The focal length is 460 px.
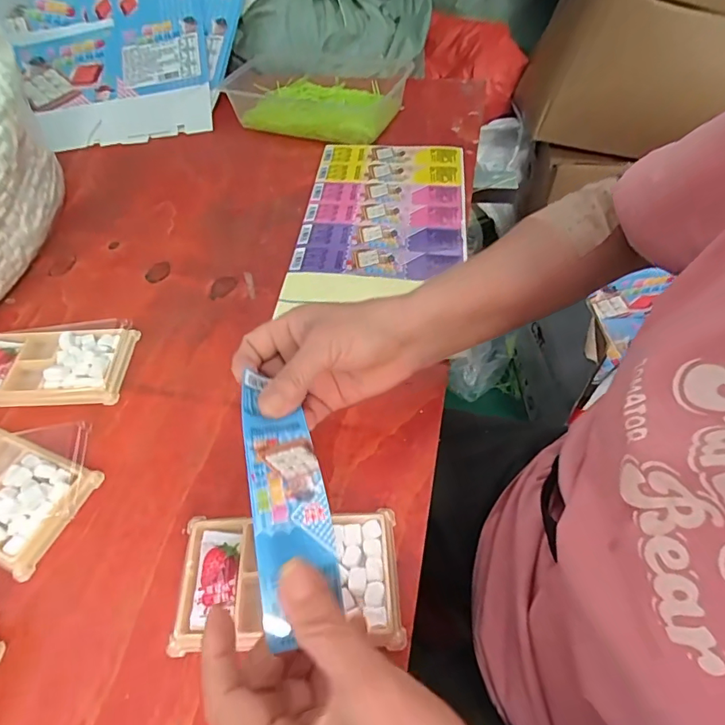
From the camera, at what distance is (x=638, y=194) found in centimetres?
31.3

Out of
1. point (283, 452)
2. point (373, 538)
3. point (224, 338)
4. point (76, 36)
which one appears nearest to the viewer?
point (283, 452)

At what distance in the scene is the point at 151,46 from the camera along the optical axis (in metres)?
0.662

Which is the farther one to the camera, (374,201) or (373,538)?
(374,201)

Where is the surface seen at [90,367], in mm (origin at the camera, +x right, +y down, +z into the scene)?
(-235, 4, 379)

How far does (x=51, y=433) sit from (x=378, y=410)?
25.2 centimetres

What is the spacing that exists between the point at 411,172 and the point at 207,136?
302 mm

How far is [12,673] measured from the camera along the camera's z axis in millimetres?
256

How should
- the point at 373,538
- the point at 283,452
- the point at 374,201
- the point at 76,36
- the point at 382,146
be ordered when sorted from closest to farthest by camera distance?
1. the point at 283,452
2. the point at 373,538
3. the point at 374,201
4. the point at 382,146
5. the point at 76,36

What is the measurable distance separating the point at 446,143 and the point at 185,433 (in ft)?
1.554

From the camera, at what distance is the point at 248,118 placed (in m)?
0.625

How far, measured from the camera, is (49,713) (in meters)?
0.245

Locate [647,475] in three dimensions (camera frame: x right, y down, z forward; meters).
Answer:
(0.131, 0.053, 0.219)

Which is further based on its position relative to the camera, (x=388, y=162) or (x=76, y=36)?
(x=76, y=36)

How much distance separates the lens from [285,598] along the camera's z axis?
0.184m

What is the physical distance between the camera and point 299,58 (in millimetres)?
740

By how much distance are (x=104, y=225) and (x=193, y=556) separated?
41.1cm

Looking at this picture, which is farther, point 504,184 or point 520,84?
point 520,84

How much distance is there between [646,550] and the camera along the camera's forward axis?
8.33 inches

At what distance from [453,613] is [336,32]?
2.767ft

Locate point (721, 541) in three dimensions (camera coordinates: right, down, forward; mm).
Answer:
(141, 71, 188)

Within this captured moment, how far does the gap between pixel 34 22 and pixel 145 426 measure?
0.727 meters

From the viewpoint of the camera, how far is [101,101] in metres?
0.645
